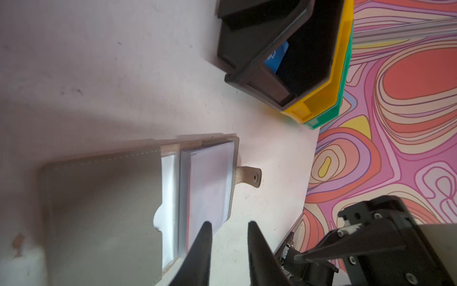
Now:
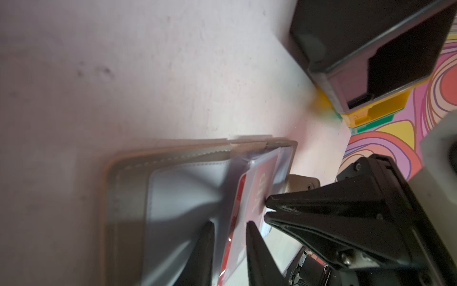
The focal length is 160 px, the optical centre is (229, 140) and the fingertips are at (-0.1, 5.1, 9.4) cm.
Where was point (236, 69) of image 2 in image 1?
[172, 83]
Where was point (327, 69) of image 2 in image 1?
[236, 79]
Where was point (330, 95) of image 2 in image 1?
[256, 97]
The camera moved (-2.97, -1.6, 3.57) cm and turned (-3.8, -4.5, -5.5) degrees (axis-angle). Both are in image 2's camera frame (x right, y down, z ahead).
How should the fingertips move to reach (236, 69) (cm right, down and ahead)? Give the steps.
Match in image 1: (172, 83)
Lens distortion: small
Corrected for the turn = (172, 83) rotated by (3.8, 4.5, 5.5) degrees = (191, 68)
Disparity in x = 191 - 236 = -45 px
Pixels from centre = 191 - 229 = -38 px
Depth = (focal length * move right - pixels from centre * move ahead) / disparity = (160 * (-2.97) - (-38) * 3.57) / (-45) = (-475.2 - (-135.66)) / (-45) = -339.54 / (-45) = 7.5 cm
Right of the camera ~ 0.3 cm
Down from the camera ~ -3.1 cm
Offset = (right, down, depth) - fingertips = (0.3, -3.1, 7.5) - (-0.1, 5.1, 9.4) = (0.4, -8.2, -1.9) cm
Between the fingers? no
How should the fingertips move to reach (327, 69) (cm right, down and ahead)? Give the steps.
Match in image 1: (236, 79)
Lens distortion: small
Corrected for the turn = (236, 79) rotated by (3.8, 4.5, 5.5) degrees = (256, 68)
Disparity in x = 256 - 327 = -71 px
Pixels from centre = 256 - 229 = 27 px
Depth = (focal length * move right - pixels from centre * move ahead) / disparity = (160 * (-2.97) - 27 * 3.57) / (-71) = (-475.2 - 96.39) / (-71) = -571.59 / (-71) = 8.1 cm
Right of the camera ~ 4.9 cm
Down from the camera ~ -3.3 cm
Offset = (right, down, depth) - fingertips = (4.9, -3.3, 8.1) - (-0.1, 5.1, 9.4) = (5.0, -8.4, -1.3) cm
Between the fingers? no
